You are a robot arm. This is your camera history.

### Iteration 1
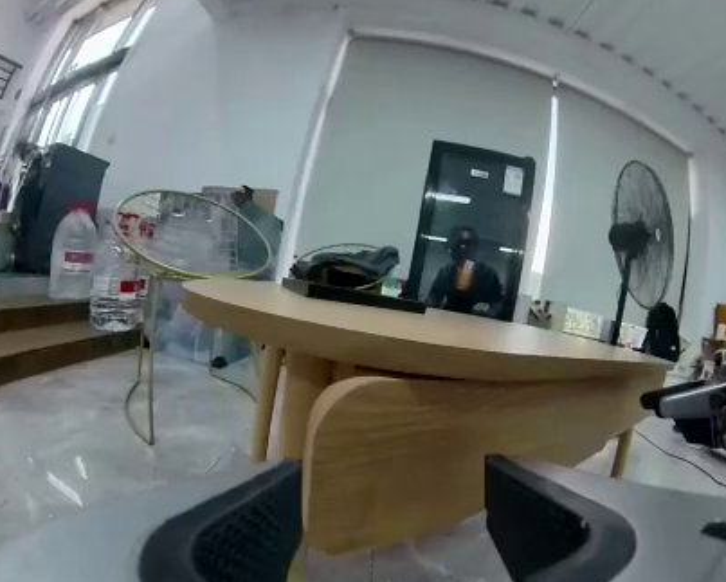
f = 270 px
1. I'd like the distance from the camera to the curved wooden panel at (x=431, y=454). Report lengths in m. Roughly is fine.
about 0.13 m

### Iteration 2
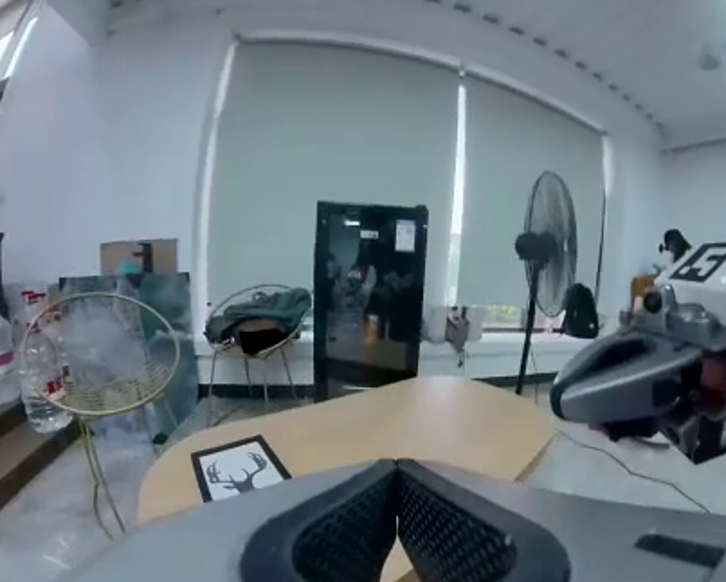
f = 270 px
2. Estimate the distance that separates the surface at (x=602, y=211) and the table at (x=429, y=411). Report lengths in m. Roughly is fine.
about 3.01 m
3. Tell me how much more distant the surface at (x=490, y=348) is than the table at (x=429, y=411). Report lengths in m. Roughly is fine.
about 1.16 m
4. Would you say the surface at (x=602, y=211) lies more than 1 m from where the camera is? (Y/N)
Y
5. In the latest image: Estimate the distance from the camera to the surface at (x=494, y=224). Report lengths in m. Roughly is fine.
about 2.02 m
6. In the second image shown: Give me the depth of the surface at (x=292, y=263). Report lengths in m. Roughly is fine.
about 1.81 m
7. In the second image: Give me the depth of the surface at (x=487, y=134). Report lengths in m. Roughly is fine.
about 1.97 m
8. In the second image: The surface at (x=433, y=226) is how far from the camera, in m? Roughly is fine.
about 1.95 m
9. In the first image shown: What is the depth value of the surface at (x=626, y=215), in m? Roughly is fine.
about 1.06 m
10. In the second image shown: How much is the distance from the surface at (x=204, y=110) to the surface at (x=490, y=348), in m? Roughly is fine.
about 2.55 m
